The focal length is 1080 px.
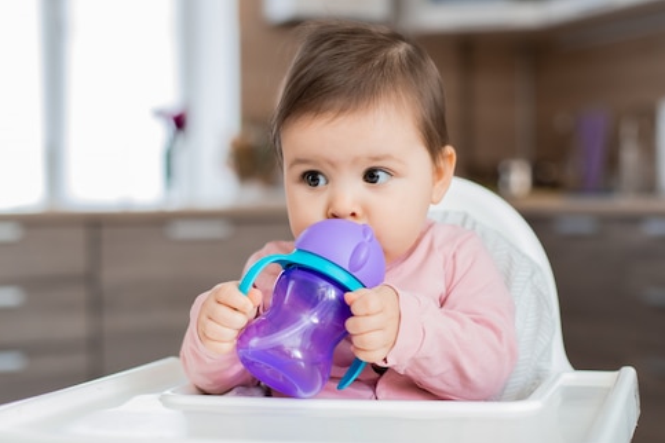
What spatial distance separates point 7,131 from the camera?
12.2ft

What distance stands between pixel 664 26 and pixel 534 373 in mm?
2524

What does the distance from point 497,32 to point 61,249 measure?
1672 millimetres

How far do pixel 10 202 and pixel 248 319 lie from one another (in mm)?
2961

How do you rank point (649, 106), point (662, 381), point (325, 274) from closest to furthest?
point (325, 274)
point (662, 381)
point (649, 106)

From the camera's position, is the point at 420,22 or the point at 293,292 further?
the point at 420,22

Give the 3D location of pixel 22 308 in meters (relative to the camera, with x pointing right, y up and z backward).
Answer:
(-0.84, -0.24, -2.96)

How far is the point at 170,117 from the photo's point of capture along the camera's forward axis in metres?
3.35

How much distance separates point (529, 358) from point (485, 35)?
271 cm

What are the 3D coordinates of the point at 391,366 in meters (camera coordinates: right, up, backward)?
(0.05, -0.13, -0.98)

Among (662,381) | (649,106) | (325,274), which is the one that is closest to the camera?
(325,274)

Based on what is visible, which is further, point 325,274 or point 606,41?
point 606,41

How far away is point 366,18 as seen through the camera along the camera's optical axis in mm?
3715

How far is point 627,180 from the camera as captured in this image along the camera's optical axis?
3.43 meters

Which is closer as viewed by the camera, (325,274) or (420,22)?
(325,274)

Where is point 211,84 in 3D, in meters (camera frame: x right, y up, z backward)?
(-0.44, 0.50, -3.94)

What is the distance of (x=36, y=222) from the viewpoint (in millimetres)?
2953

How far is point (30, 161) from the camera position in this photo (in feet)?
12.4

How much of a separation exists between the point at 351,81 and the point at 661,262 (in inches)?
73.8

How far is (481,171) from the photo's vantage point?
397 centimetres

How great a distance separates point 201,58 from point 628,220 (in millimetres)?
1802

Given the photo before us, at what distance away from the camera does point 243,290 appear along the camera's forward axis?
0.94 meters

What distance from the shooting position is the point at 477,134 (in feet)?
13.4
